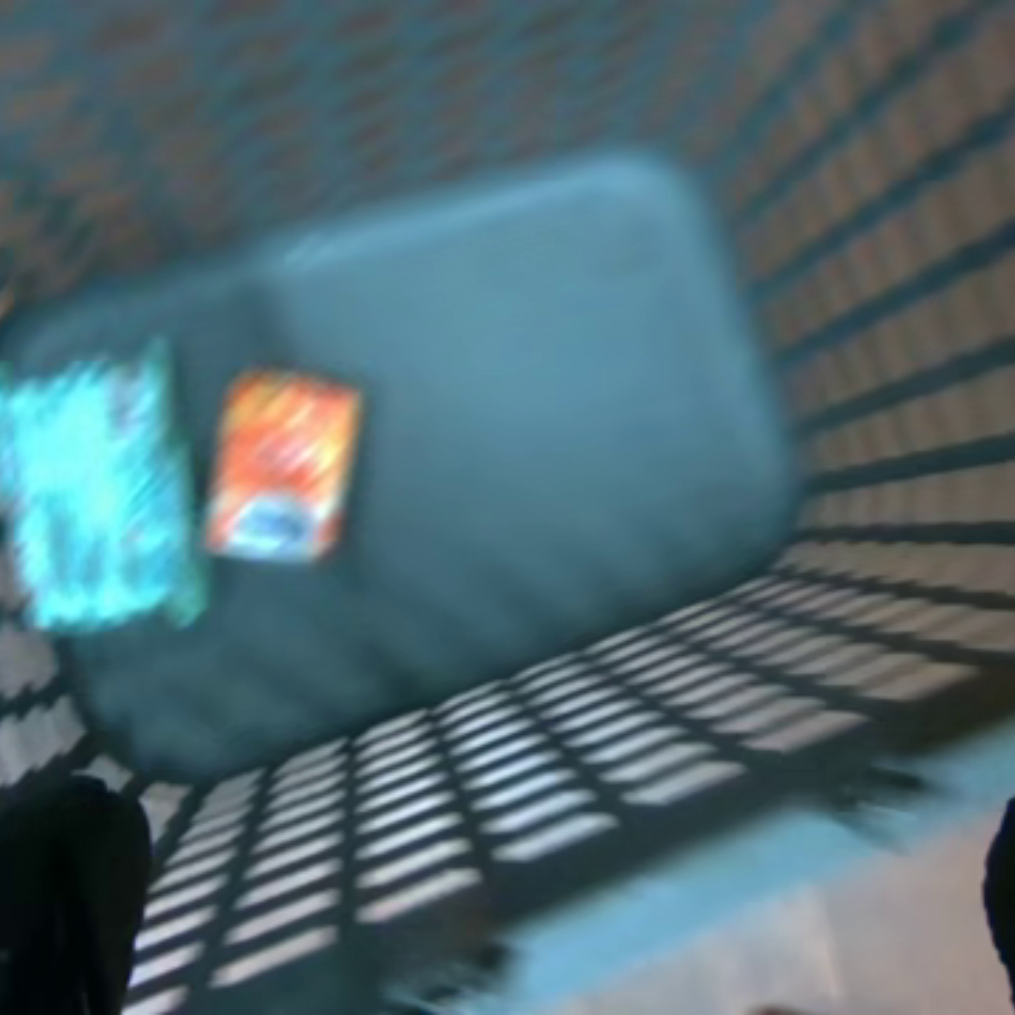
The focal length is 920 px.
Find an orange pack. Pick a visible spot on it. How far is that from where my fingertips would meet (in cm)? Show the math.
Where the fingertips would meet: pixel (550, 835), depth ~ 9.5 cm
Orange pack: pixel (288, 413), depth ~ 40.5 cm
Ahead = object depth - fingertip depth = 40.5 - 9.5 = 31.0 cm
Right of the fingertips ~ -11.9 cm
Down from the fingertips ~ -7.7 cm
Total distance = sqrt(ahead**2 + right**2 + down**2) = sqrt(31.0**2 + (-11.9)**2 + (-7.7)**2) = 34.1 cm
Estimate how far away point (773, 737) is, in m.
0.247
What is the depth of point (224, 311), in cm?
42.4
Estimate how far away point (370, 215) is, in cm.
42.9
